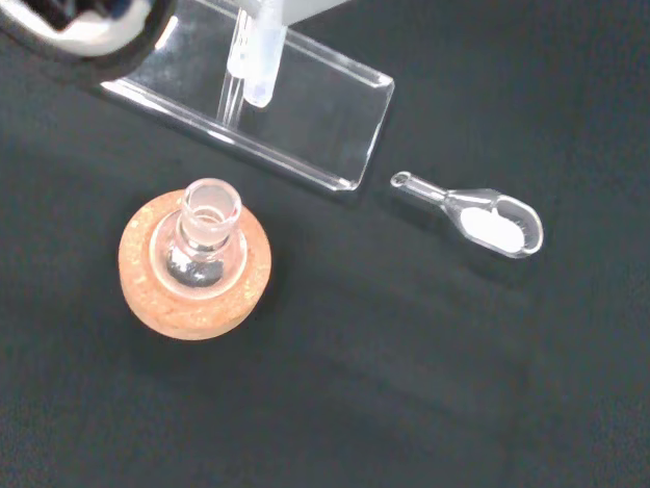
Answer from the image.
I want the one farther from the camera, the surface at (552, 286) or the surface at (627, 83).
Farther: the surface at (627, 83)
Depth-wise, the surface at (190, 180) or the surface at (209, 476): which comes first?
Pretty sure it's the surface at (209, 476).
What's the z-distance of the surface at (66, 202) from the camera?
Its depth is about 355mm.
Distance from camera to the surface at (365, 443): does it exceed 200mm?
Yes
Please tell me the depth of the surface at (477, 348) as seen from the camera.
Roughly 394mm from the viewpoint.
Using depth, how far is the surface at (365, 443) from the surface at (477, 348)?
roughly 95mm
